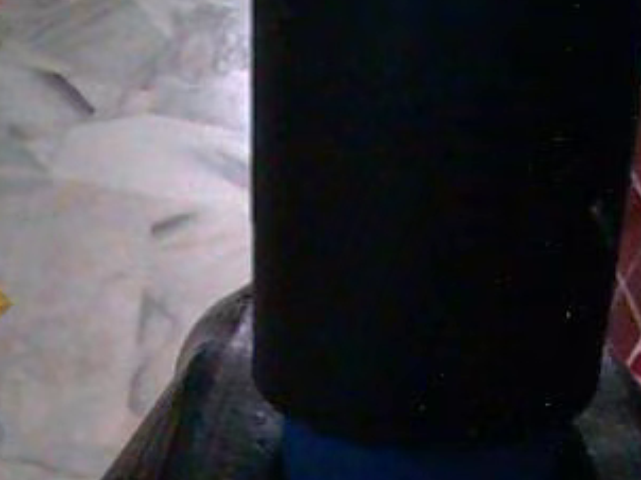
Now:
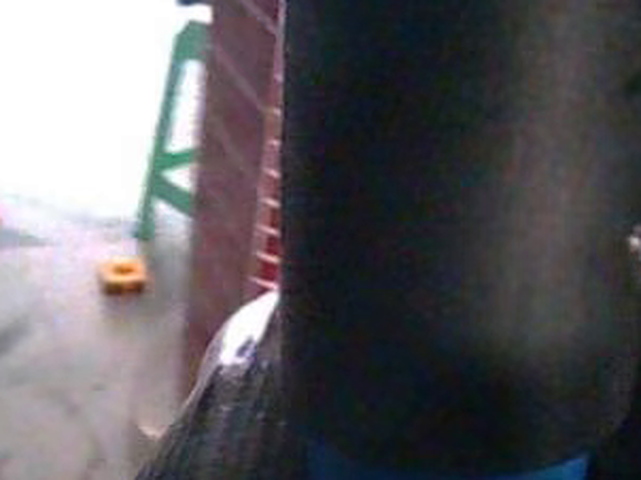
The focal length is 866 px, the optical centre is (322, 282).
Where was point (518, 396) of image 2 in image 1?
on the gripper
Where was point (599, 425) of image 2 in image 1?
on the gripper
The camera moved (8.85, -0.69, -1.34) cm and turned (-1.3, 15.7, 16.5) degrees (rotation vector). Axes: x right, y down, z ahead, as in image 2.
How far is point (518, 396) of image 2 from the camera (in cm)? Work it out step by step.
In image 1: it moves with the camera, so can't triangulate
Estimated depth ≈ 5.5 cm
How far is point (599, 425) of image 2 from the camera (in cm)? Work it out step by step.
In image 1: it moves with the camera, so can't triangulate
Estimated depth ≈ 5.8 cm
